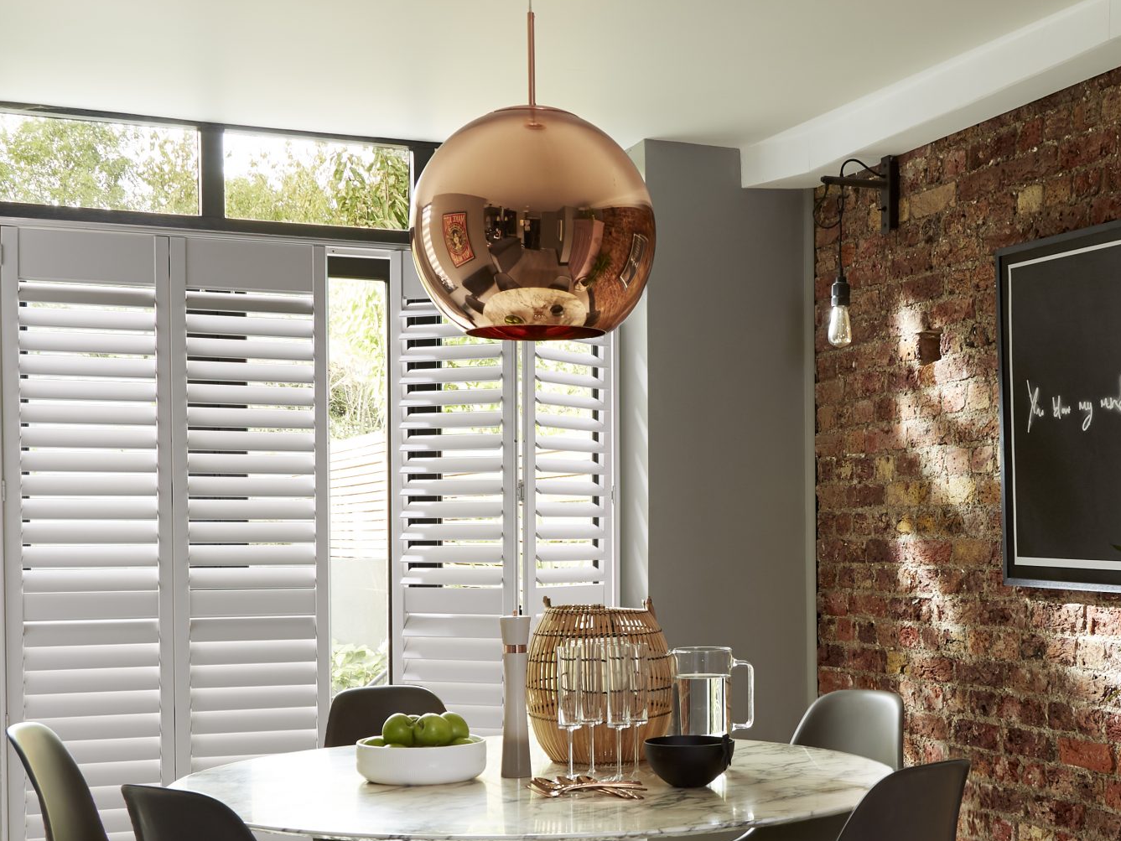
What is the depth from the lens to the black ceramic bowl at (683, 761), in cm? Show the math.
Edge pixels: (644, 750), (734, 749)
True size parallel to the image plane ≈ 16.4 cm
Apparent size = √((734 - 644)² + (750 - 749)²) = 90 px
Focal length ≈ 1630 px
Depth = focal length · true size / apparent size = 1630 · 16.4 / 90 = 297.0 cm
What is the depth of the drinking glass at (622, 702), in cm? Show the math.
Edge pixels: (621, 641), (633, 774)
True size parallel to the image plane ≈ 26.5 cm
Apparent size = √((633 - 621)² + (774 - 641)²) = 134 px
Depth = focal length · true size / apparent size = 1630 · 26.5 / 134 = 322.4 cm
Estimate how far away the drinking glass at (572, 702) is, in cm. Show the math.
Edge pixels: (570, 640), (573, 781)
True size parallel to the image plane ≈ 27.7 cm
Apparent size = √((573 - 570)² + (781 - 640)²) = 141 px
Depth = focal length · true size / apparent size = 1630 · 27.7 / 141 = 320.2 cm
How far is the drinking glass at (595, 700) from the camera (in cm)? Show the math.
Edge pixels: (595, 639), (599, 779)
True size parallel to the image plane ≈ 27.6 cm
Apparent size = √((599 - 595)² + (779 - 639)²) = 140 px
Depth = focal length · true size / apparent size = 1630 · 27.6 / 140 = 321.3 cm
